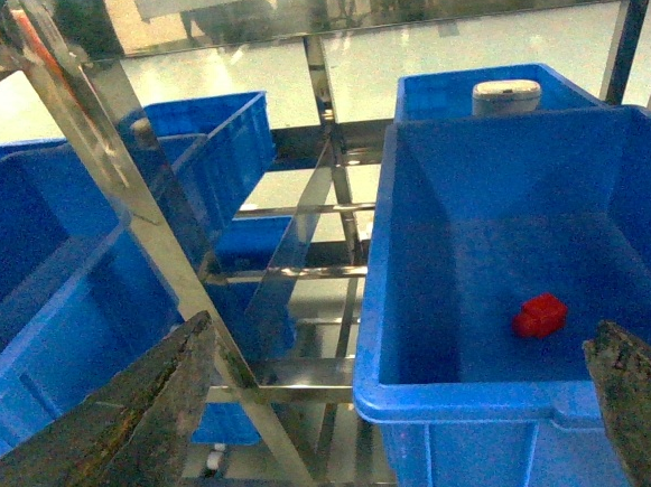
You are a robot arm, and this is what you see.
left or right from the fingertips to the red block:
right
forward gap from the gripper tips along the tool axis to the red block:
297 millimetres
